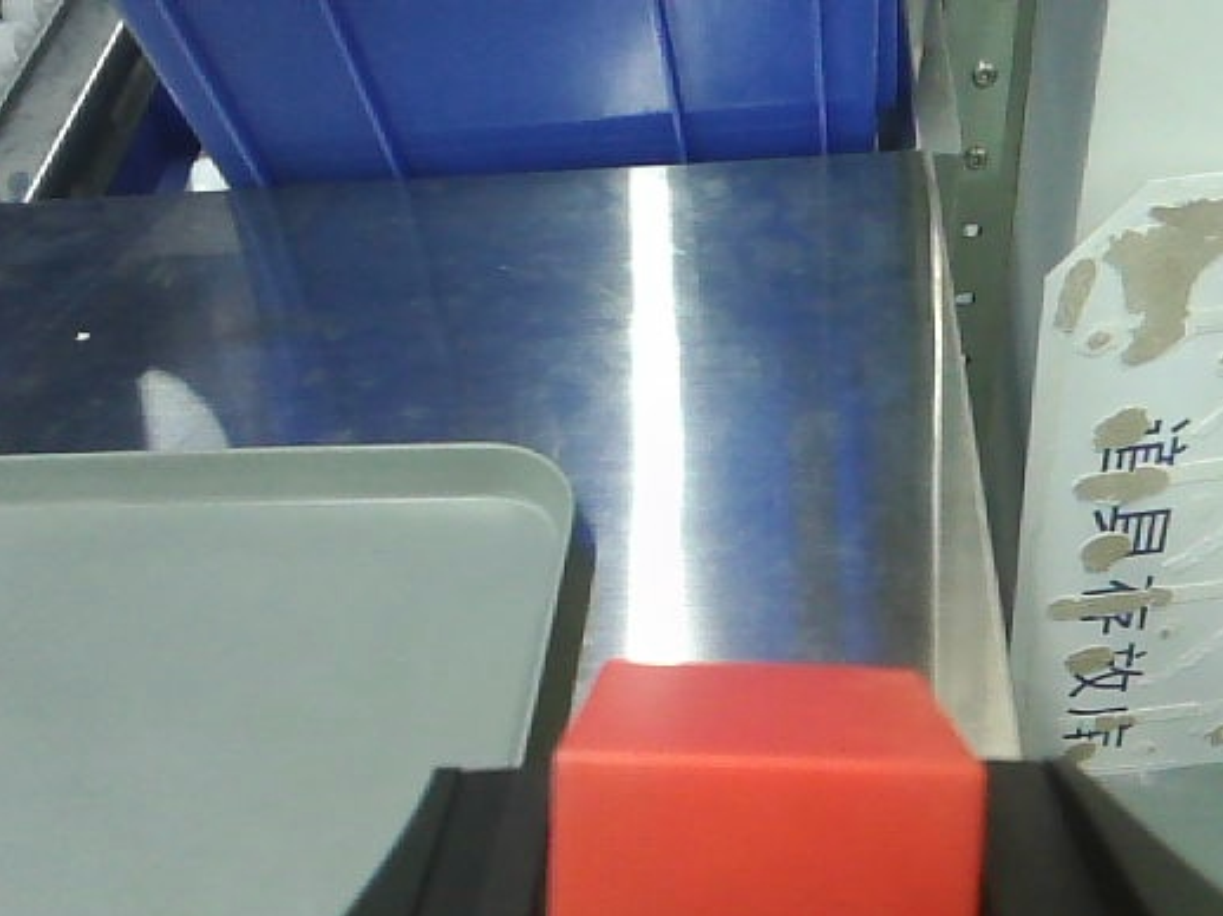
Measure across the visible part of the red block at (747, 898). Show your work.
Actual size ≈ 3.2 cm
Opposite edges: (548, 898), (976, 898)
Apparent size = 976 − 548 = 428 px
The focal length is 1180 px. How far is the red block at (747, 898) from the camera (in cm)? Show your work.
Depth = focal length × actual size ÷ apparent size = 1180 × 3.2 ÷ 428 = 8.8 cm
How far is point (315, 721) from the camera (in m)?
0.33
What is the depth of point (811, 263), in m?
0.47
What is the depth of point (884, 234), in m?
0.47
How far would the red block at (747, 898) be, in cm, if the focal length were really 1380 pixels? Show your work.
Depth = focal length × actual size ÷ apparent size = 1380 × 3.2 ÷ 428 = 10.3 cm
